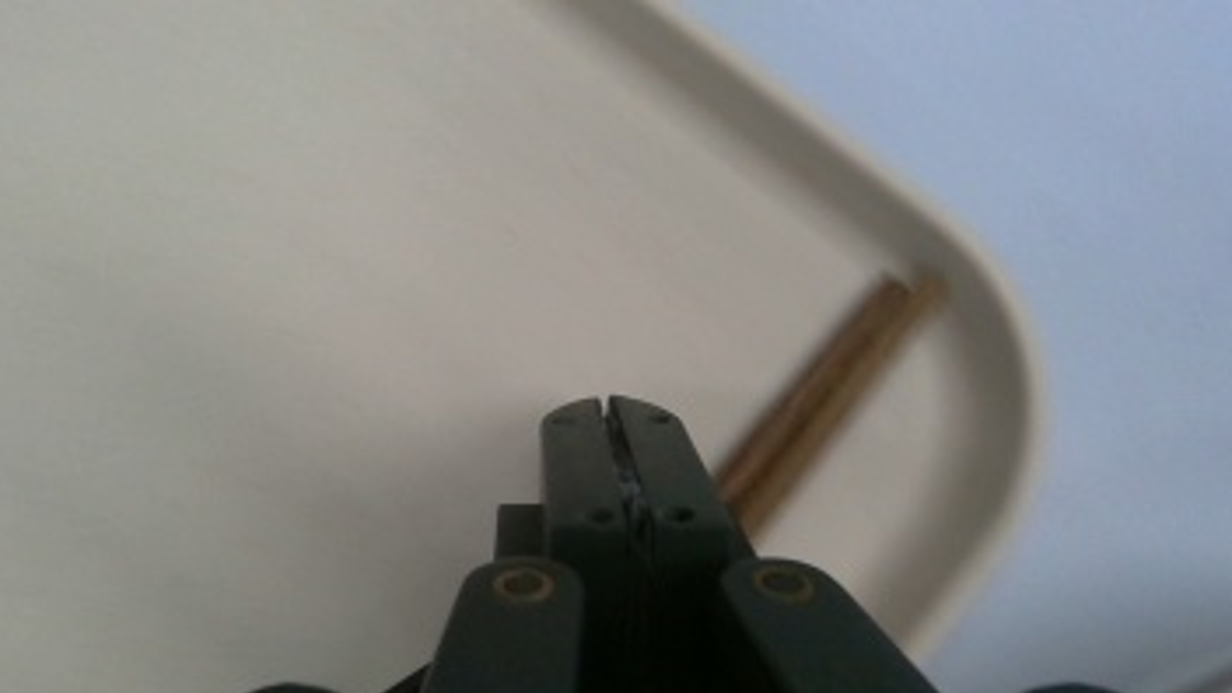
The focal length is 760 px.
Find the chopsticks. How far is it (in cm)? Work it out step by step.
Location: (834, 376)
Edge pixels: (802, 370), (853, 412)
Apparent size = √((853 - 802)² + (412 - 370)²) = 66 px
Actual size ≈ 1.0 cm
Distance = focal length · actual size / apparent size = 760 · 1.0 / 66 = 11.5 cm
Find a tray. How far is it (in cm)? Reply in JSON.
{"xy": [148, 348], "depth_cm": 12.1}
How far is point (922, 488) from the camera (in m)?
0.117
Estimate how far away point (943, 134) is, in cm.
12.4
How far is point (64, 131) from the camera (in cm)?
12.3
